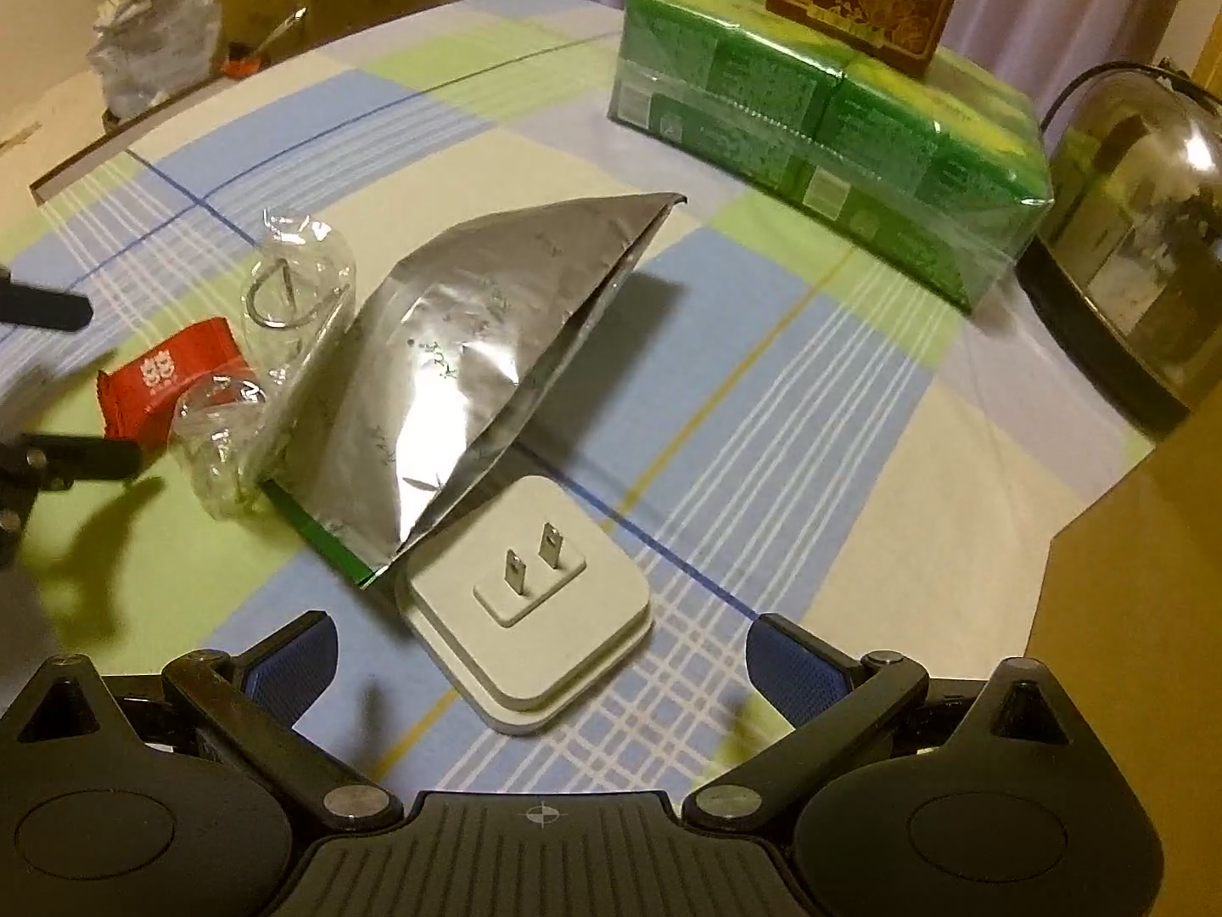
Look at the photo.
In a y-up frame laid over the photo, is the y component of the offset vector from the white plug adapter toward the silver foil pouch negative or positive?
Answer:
Positive
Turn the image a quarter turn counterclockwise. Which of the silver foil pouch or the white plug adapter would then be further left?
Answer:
The silver foil pouch
